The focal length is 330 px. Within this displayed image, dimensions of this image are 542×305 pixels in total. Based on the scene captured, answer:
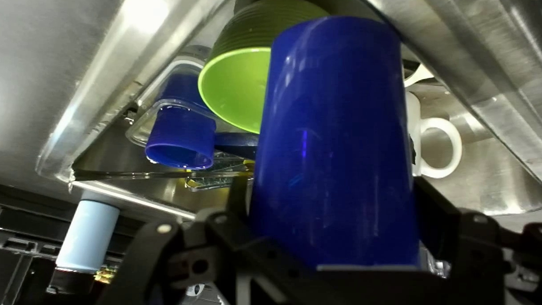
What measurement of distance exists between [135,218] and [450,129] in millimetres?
591

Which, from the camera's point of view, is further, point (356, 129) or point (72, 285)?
point (72, 285)

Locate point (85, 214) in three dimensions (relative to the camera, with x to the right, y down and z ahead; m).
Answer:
(-0.321, 0.108, 0.558)

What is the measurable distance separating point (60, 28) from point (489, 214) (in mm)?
398

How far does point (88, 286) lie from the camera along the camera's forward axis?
0.54 meters

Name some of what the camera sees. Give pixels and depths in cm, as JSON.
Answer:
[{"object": "tall blue cup", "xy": [333, 105], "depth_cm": 13.2}, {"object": "green bowl", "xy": [238, 87], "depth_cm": 30.8}]

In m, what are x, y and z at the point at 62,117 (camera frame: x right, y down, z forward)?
(-0.175, -0.030, 0.272)

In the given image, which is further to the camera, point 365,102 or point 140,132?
point 140,132

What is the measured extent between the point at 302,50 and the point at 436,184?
30.9 cm

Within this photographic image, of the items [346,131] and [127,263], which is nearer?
[127,263]

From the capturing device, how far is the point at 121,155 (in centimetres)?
44.4

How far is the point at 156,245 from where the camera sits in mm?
100

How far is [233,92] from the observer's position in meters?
0.31

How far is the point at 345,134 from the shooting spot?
0.13 metres

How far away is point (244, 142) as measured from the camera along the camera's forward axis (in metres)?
0.37

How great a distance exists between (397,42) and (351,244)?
0.10 meters

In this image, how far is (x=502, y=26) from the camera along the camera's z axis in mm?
137

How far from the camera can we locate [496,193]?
337mm
